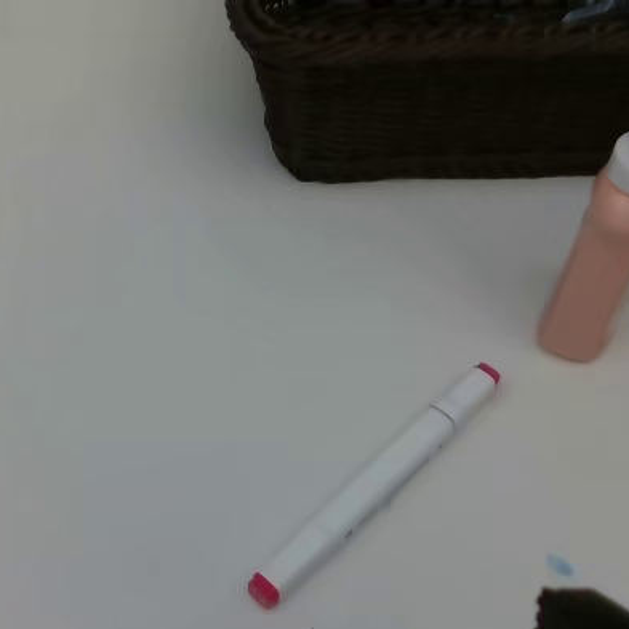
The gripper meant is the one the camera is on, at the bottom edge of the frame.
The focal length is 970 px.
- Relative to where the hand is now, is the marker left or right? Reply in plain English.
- Relative to the gripper, the marker is on the right.
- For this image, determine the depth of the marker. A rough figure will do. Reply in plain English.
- From the viewpoint of this photo, the marker is 15 in away.
